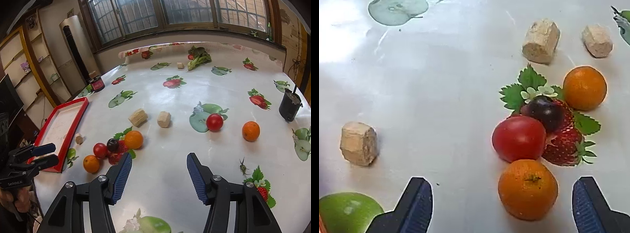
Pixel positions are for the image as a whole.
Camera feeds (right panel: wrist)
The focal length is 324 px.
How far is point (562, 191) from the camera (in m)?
0.206
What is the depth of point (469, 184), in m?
0.199
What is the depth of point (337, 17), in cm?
28.2
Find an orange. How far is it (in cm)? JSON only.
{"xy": [527, 188], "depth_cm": 17.3}
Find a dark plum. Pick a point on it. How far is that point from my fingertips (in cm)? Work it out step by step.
Where the fingertips would meet: at (500, 185), depth ~ 13.1 cm
Dark plum: at (544, 112), depth ~ 21.9 cm
Forward = object depth - fingertip depth = 21.9 - 13.1 = 8.8 cm
Right of the fingertips ~ 3.0 cm
Down from the fingertips ~ -2.7 cm
Straight-line distance = sqrt(forward**2 + right**2 + down**2) = sqrt(8.8**2 + 3.0**2 + (-2.7)**2) = 9.7 cm
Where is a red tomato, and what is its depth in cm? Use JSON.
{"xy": [519, 139], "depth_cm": 19.9}
